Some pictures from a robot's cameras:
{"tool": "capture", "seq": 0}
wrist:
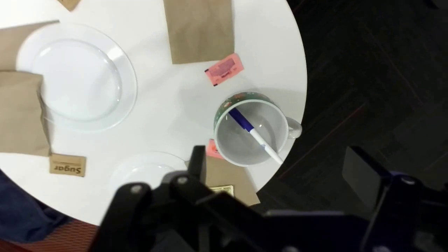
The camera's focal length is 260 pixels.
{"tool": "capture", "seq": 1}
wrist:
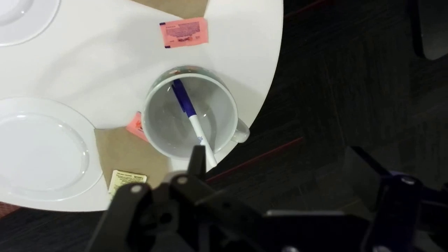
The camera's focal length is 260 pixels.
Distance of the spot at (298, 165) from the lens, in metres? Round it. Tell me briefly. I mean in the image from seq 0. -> That's 1.4 metres.
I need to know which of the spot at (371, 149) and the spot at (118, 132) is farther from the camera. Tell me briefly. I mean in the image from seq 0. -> I'd go with the spot at (371, 149).
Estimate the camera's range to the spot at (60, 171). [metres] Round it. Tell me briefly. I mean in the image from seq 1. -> Maybe 0.4 metres.
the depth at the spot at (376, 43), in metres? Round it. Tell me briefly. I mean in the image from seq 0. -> It's about 1.2 metres away.
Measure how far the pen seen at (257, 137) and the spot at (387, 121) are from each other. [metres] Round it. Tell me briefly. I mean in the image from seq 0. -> My estimate is 1.2 metres.
